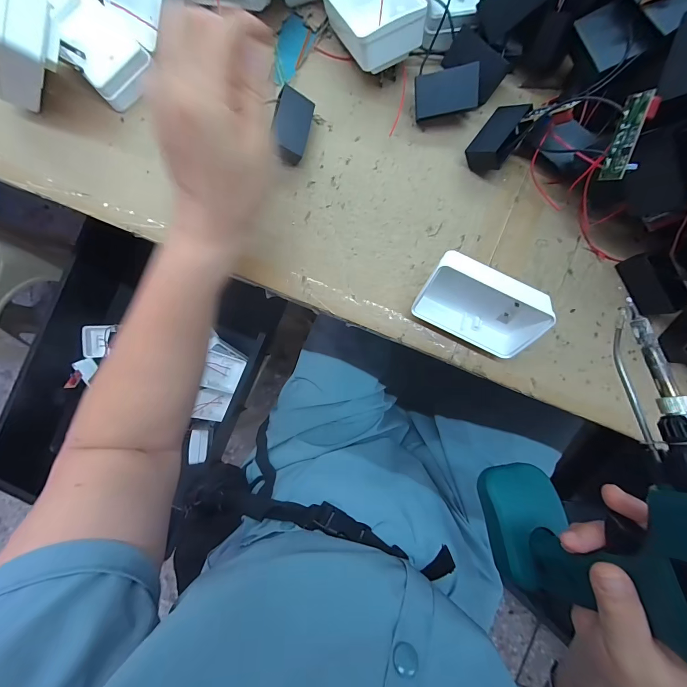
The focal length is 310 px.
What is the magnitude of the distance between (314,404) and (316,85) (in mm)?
355

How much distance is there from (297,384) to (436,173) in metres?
0.33

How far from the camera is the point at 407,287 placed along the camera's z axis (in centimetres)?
27.0

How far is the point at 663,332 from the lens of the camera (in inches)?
10.34

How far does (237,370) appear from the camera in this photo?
523 millimetres

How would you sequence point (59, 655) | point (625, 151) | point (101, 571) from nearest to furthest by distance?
point (59, 655)
point (101, 571)
point (625, 151)

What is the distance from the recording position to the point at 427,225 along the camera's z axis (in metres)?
0.27

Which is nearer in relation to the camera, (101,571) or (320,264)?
(101,571)

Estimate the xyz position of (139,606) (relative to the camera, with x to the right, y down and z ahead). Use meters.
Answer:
(-0.108, 0.140, 0.166)

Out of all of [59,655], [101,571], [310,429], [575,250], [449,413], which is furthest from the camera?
[449,413]

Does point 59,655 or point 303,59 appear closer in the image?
point 59,655

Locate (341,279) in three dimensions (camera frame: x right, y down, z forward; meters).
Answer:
(-0.002, -0.055, 0.272)

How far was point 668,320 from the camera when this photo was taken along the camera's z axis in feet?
0.87

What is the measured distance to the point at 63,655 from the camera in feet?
0.42

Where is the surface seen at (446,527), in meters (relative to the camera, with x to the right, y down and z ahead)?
(0.123, 0.219, 0.374)

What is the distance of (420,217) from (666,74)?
6.38 inches

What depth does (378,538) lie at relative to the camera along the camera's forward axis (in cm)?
32.0

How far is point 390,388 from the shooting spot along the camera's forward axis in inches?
26.29

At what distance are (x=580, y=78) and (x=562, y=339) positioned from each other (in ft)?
0.65

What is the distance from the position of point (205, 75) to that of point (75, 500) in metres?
0.25

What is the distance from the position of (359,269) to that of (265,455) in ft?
1.00

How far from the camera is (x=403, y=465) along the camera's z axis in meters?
0.43
